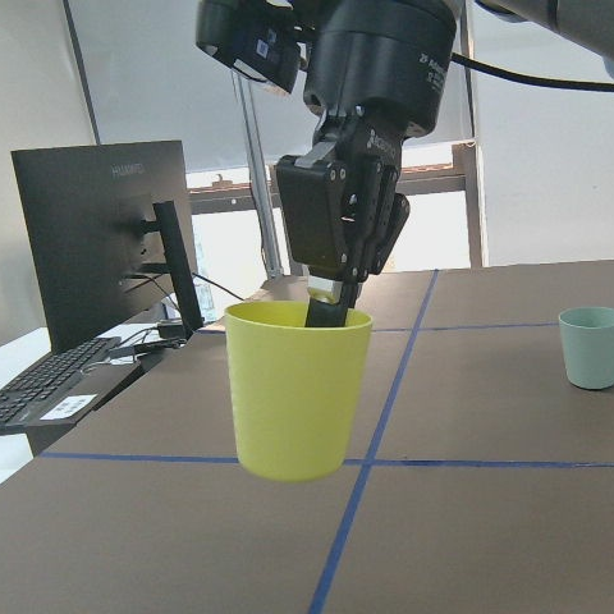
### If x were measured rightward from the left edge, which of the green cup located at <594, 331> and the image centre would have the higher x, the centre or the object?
the object

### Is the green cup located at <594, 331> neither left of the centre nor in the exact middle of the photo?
yes

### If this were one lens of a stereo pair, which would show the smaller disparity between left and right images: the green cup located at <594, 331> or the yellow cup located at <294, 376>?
the green cup

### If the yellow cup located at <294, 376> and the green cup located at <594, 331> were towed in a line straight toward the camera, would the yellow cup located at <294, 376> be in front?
yes

